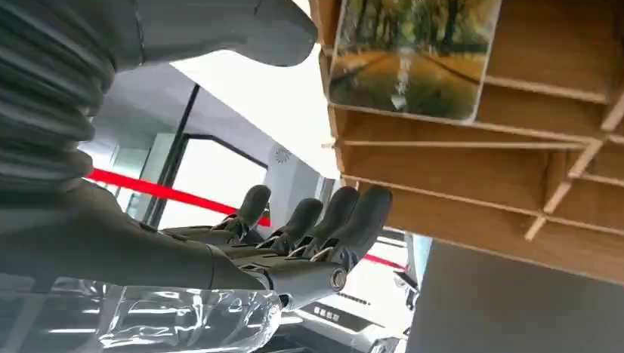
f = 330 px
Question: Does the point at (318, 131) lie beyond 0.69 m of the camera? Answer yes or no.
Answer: no

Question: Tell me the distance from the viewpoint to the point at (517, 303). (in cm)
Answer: 24.7 cm

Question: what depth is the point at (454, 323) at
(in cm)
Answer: 25.7 cm

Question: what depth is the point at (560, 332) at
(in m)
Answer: 0.230 m

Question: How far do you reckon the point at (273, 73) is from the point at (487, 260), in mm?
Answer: 265 mm

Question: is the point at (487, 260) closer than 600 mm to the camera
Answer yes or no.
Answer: yes

